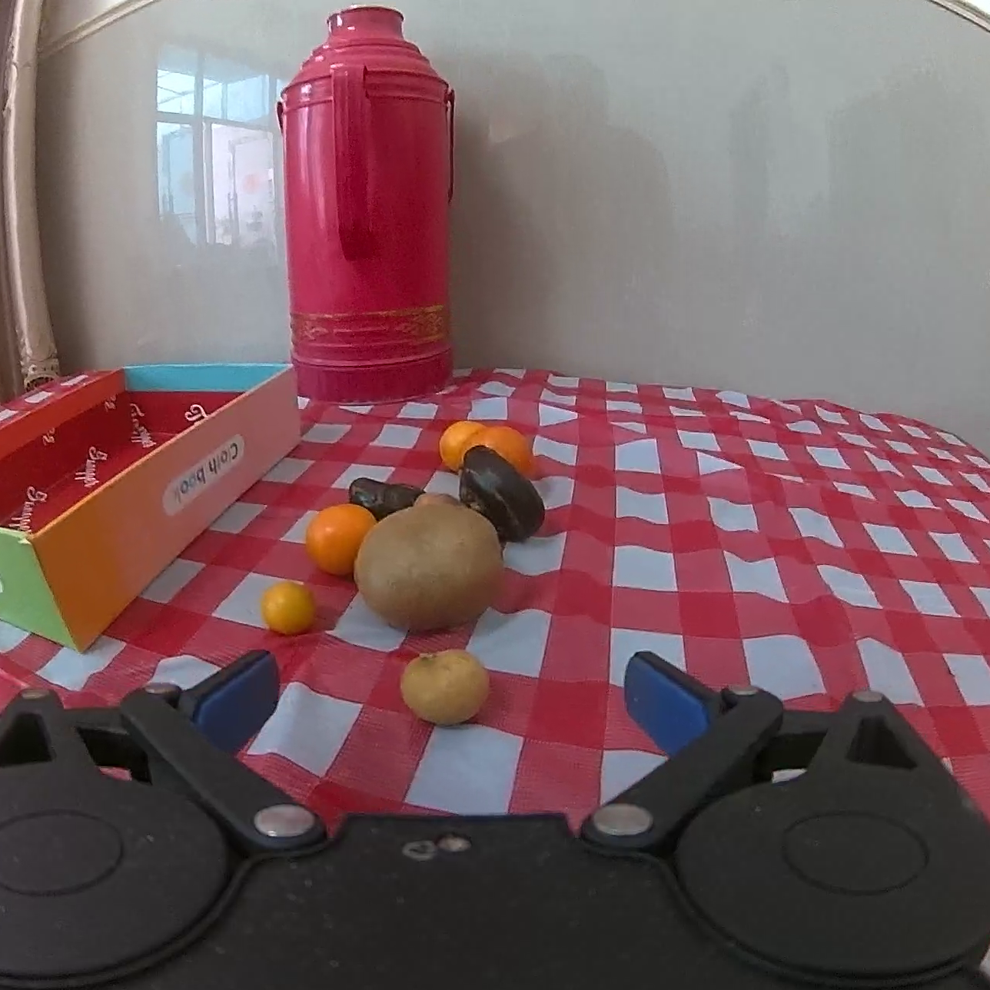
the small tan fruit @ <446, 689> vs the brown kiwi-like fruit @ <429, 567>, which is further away The brown kiwi-like fruit is the farther one.
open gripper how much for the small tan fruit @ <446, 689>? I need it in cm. Around 2.8 centimeters across.
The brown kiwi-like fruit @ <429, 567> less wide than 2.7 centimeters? no
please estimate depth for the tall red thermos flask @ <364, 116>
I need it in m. The depth is 0.334 meters.
